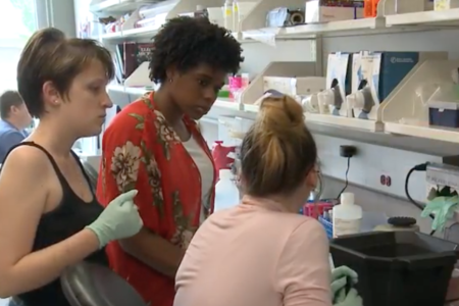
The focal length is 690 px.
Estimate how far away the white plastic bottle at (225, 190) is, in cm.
291.8
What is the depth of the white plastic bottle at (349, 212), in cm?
212.1
